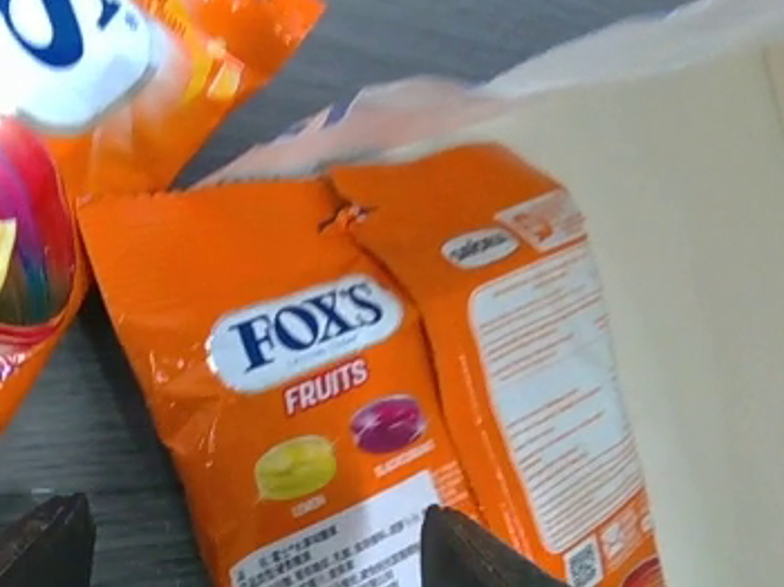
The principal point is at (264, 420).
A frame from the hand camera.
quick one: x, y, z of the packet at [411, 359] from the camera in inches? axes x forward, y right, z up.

(7.0, 1.2, 0.5)

